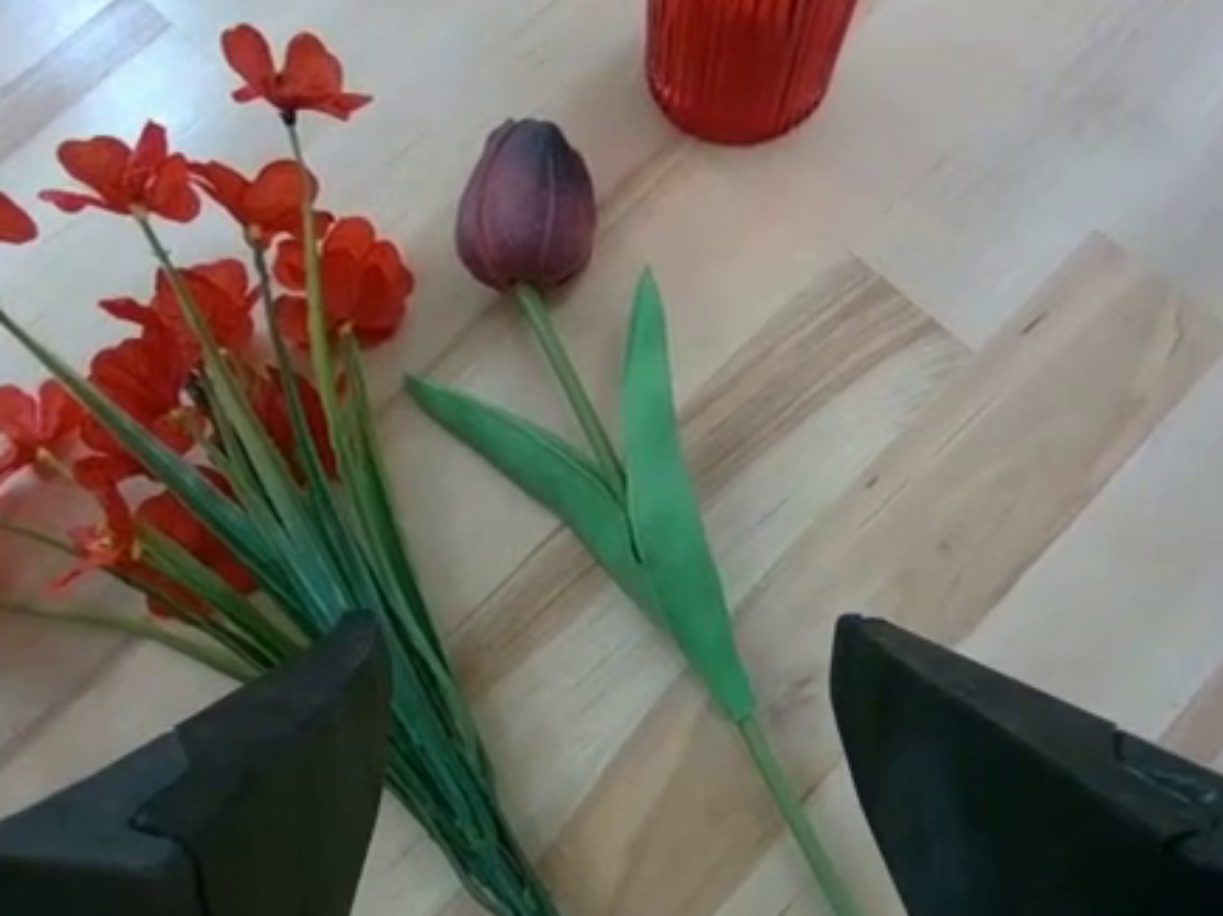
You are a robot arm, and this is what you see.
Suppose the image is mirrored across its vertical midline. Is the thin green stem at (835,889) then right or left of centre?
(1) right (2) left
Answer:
2
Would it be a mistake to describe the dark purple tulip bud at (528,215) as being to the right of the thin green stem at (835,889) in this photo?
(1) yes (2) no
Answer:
1
